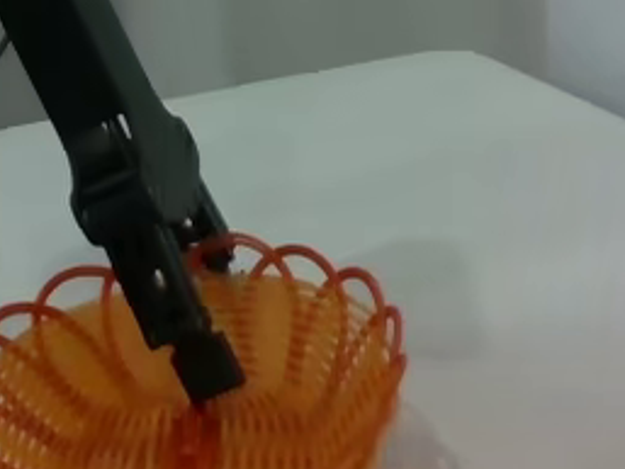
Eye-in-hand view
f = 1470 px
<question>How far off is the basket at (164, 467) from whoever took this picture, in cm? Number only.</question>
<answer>47.4</answer>
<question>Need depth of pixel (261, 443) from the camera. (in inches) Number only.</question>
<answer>18.7</answer>
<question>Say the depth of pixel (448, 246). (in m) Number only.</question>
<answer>0.653</answer>
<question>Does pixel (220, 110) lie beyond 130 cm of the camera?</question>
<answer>no</answer>
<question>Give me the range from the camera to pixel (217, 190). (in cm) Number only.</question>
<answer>71.9</answer>
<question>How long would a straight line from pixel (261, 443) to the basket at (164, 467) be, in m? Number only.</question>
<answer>0.032</answer>
